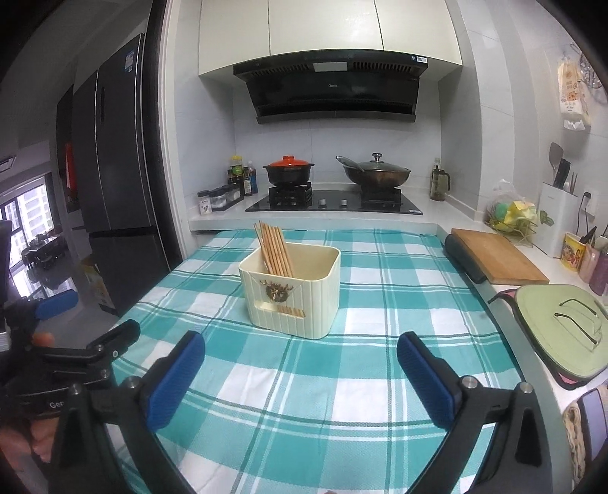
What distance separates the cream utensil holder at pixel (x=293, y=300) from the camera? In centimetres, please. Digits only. 36.4
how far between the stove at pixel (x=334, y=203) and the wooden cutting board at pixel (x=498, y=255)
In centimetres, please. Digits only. 70.4
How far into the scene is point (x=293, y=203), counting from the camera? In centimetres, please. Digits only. 101.9
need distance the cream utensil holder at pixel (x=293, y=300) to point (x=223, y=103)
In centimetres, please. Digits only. 127.2
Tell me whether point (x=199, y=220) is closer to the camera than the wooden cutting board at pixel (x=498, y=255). No.
